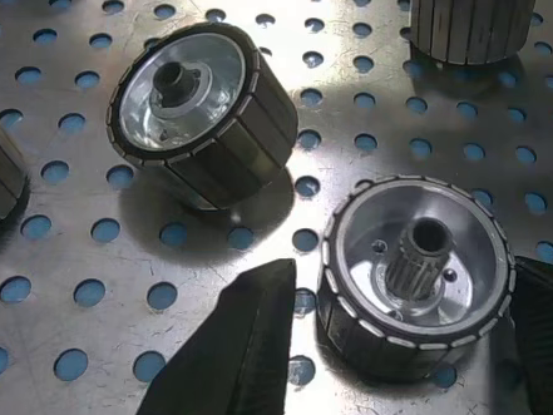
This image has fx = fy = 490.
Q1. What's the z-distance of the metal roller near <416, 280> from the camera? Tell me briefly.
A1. The metal roller near <416, 280> appears at a camera distance of 9.7 cm.

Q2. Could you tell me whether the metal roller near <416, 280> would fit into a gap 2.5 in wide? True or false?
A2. True.

